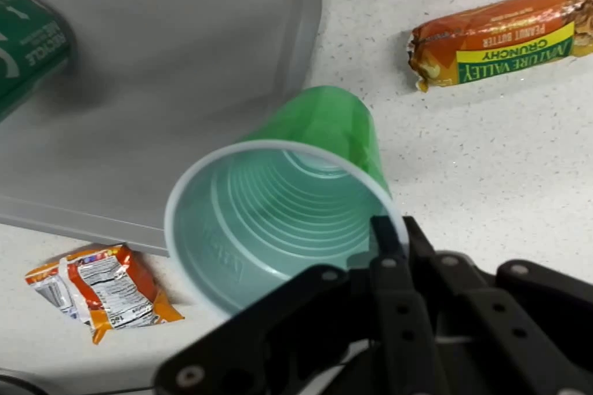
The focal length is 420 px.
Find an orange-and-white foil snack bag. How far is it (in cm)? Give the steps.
Position in the image: (108, 291)
Opposite edges: (89, 247), (114, 329)
Size in the image = √((114 − 89)² + (329 − 247)²) = 86 px
Actual size ≈ 8.6 cm
Distance from the camera = focal length × actual size ÷ size in the image = 420 × 8.6 ÷ 86 = 42.0 cm
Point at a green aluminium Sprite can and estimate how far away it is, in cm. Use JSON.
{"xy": [7, 65], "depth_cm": 23.2}
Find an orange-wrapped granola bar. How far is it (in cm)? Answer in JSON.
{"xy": [515, 39], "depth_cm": 25.1}
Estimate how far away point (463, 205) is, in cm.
37.1
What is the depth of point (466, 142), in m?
0.331
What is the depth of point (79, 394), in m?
0.650
